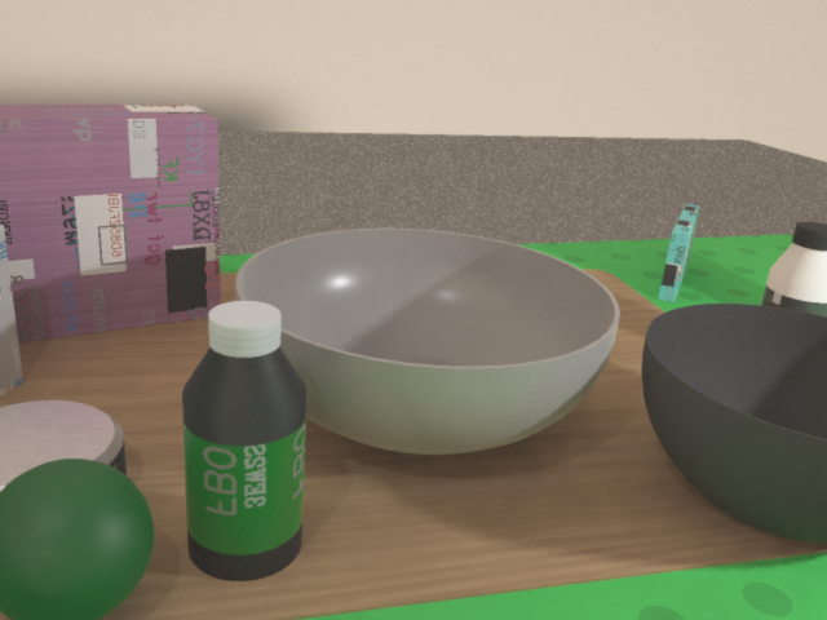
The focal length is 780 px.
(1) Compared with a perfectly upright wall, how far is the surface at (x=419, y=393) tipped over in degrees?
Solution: 5 deg.
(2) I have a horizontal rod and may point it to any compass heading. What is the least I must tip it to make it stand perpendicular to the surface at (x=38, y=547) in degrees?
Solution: 38 deg.
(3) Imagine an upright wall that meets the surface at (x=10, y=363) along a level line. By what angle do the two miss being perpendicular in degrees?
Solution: 90 deg.
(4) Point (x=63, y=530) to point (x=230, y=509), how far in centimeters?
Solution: 7 centimeters.
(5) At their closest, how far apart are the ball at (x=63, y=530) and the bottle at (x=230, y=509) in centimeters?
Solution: 2 centimeters.
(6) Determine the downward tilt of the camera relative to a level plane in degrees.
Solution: 22 deg.
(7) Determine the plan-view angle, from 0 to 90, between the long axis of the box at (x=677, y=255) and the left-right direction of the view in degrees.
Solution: 66 deg.
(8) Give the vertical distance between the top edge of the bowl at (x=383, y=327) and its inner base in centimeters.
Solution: 8 centimeters.
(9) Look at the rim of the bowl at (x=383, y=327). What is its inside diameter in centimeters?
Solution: 22 centimeters.
